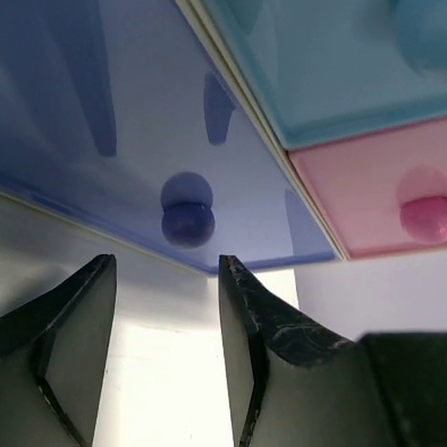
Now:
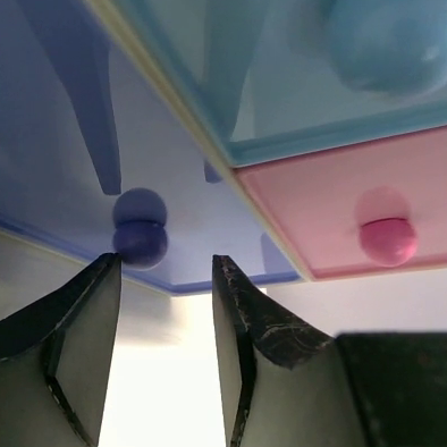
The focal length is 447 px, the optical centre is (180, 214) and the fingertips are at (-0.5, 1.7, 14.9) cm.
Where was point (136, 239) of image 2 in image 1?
[184, 221]
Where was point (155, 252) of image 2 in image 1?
[202, 233]
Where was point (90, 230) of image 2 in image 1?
[138, 214]
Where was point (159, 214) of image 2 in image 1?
[205, 197]
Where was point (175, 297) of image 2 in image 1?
[211, 279]
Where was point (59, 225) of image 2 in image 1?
[108, 208]
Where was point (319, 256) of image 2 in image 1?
[357, 236]
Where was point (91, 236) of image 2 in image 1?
[139, 219]
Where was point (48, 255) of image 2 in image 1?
[98, 238]
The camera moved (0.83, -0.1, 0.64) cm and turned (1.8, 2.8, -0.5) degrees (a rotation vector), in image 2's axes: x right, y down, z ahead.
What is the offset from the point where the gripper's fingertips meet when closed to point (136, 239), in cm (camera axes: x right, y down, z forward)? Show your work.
Match in image 1: (184, 221)
Lens distortion: small
Corrected for the turn = (184, 221) rotated by (-1.8, -2.8, 0.5) degrees = (162, 235)
Parallax in x = 162 - 136 = 26 px
Pixels from centre = 162 - 180 = -18 px
Depth = (focal length · move right - pixels from centre · move ahead) / parallax = (447 · 0.83 - (-18) · 0.64) / 26 = (371.01 - (-11.52)) / 26 = 382.53 / 26 = 14.7 cm
Right of the camera = (x - centre x) · depth / focal length = (136 - 180) · 14.7 / 447 = -1.4 cm
Down from the camera = (y - centre y) · depth / focal length = (239 - 214) · 14.7 / 447 = 0.8 cm
Offset = (right, down, depth) - fingertips = (-1.4, 0.8, 14.7) - (-0.5, 1.7, 14.9) = (-0.9, -0.9, -0.2) cm
Between the fingers? yes
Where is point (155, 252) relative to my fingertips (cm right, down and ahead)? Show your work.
Match in image 1: (202, 233)
Lens distortion: small
Corrected for the turn = (202, 233) rotated by (-1.8, -2.8, 0.5) degrees = (180, 247)
Parallax in x = 180 - 155 = 25 px
Pixels from centre = 180 - 180 = 0 px
Depth = (focal length · move right - pixels from centre · move ahead) / parallax = (447 · 0.83 - 0 · 0.64) / 25 = (371.01 - 0) / 25 = 371.01 / 25 = 14.8 cm
Right of the camera = (x - centre x) · depth / focal length = (155 - 180) · 14.8 / 447 = -0.8 cm
Down from the camera = (y - centre y) · depth / focal length = (252 - 214) · 14.8 / 447 = 1.3 cm
Offset = (right, down, depth) - fingertips = (-0.8, 1.3, 14.8) - (-0.5, 1.7, 14.9) = (-0.3, -0.4, -0.1) cm
Between the fingers? yes
